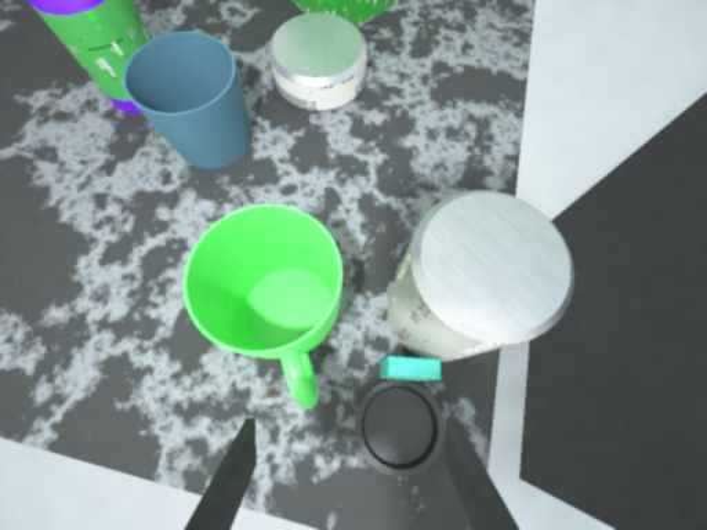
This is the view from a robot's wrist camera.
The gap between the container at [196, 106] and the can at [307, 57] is 3.6 cm.
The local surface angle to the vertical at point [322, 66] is 90°.
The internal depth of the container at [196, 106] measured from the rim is 6.4 cm.
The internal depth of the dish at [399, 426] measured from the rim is 0.8 cm.
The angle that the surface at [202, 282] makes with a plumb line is 2°.
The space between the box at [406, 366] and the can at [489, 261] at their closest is 0.4 cm.
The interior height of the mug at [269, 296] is 8.3 cm.
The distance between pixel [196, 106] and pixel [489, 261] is 28.9 cm.
